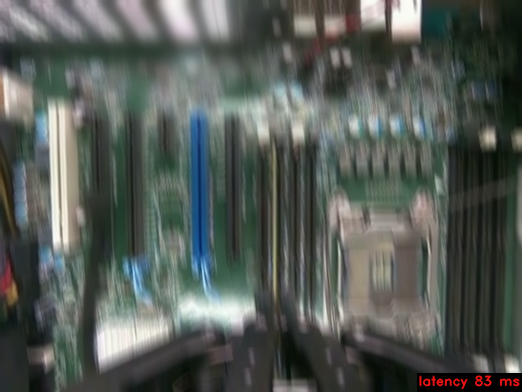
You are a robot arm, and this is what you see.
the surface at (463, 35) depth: 0.197 m.
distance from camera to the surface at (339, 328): 0.206 m.
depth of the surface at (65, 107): 0.187 m.
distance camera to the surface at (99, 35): 0.185 m.
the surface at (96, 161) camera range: 0.195 m.
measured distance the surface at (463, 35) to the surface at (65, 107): 0.245 m.
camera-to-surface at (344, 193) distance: 0.207 m.
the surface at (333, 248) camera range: 0.208 m.
